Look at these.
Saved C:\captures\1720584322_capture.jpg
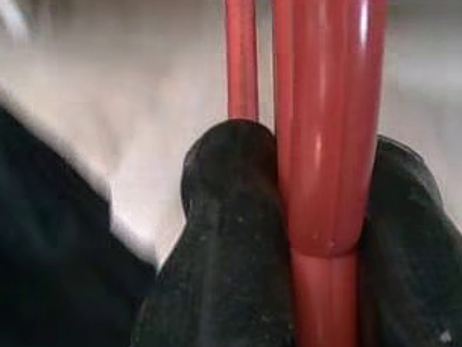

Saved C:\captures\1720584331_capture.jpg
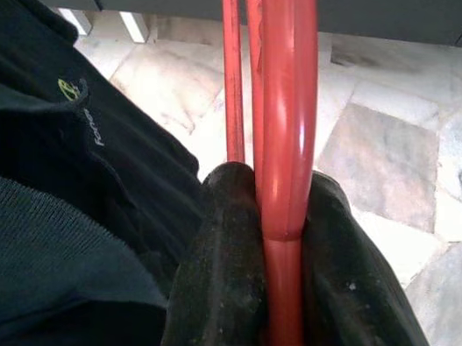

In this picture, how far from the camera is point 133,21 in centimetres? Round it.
Around 96 centimetres.

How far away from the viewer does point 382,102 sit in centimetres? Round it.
Around 87 centimetres.

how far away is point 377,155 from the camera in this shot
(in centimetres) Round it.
Around 83 centimetres.

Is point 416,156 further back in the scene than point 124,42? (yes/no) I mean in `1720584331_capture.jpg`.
No.

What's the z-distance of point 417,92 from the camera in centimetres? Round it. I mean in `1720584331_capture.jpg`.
Around 87 centimetres.

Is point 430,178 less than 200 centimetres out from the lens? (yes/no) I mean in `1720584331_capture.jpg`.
Yes.

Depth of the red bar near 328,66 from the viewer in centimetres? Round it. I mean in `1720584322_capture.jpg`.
Around 6 centimetres.

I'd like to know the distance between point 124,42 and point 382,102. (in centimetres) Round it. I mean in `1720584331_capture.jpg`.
Around 74 centimetres.

